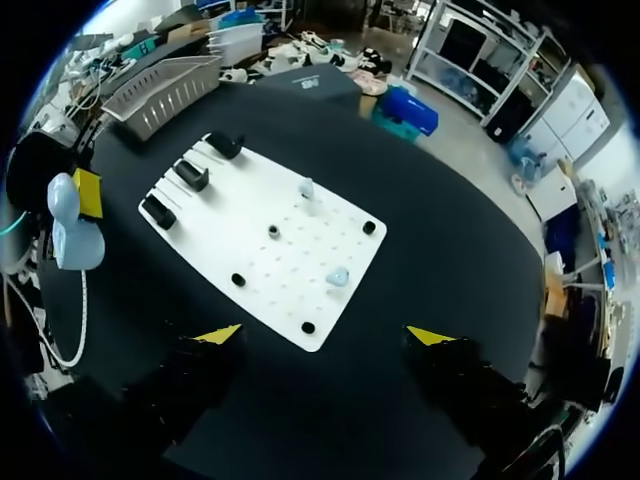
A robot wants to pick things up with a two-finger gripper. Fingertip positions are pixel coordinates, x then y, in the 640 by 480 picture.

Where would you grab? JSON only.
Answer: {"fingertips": [[191, 206], [198, 157]]}

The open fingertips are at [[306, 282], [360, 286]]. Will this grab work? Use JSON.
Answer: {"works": true}

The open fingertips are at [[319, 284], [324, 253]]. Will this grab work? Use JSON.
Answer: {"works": false, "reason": "slips"}

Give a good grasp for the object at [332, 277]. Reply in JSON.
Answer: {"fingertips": [[324, 266], [347, 296]]}

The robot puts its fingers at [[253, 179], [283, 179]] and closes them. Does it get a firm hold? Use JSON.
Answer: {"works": false, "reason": "misses"}

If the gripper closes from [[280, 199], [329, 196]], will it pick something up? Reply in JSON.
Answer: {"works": true}

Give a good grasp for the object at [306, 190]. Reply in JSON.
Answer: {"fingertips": [[289, 196], [321, 198]]}

